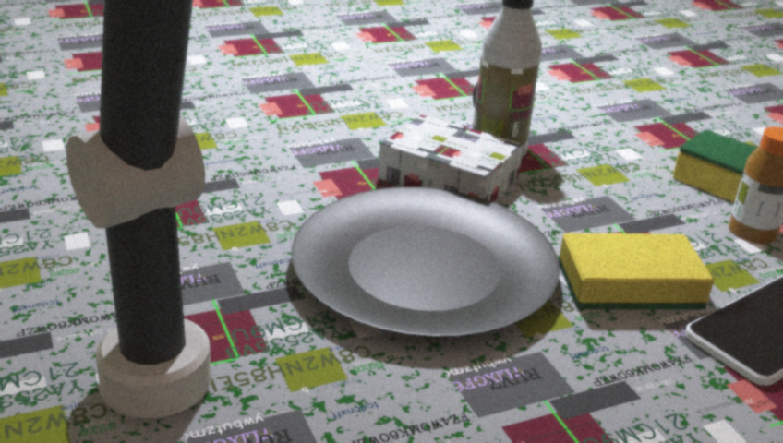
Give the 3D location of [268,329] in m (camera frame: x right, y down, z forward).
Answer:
(-0.090, 0.079, 0.681)

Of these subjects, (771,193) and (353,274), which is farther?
(771,193)

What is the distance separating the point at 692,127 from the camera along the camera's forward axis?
1.030 meters

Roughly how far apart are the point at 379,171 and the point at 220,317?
25.4 cm

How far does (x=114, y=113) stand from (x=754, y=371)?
46.7cm

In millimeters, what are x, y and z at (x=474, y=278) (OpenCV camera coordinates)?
(66, 46, 746)

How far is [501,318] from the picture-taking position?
26.93 inches

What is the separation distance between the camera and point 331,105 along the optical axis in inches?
40.37

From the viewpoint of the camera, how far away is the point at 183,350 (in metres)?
0.602

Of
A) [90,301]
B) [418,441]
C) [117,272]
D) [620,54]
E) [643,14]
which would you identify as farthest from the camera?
[643,14]

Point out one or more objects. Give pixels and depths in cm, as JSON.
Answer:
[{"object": "bottle", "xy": [509, 74], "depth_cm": 88.7}, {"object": "sponge", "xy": [634, 271], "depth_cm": 72.2}]

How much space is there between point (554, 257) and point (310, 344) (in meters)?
0.218

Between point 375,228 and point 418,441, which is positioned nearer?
point 418,441

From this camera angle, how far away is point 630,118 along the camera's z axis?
1042mm

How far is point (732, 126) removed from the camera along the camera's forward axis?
1038 millimetres

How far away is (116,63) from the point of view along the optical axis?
1.525 feet

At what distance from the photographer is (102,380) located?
1.939ft

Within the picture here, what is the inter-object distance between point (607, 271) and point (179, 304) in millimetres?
329
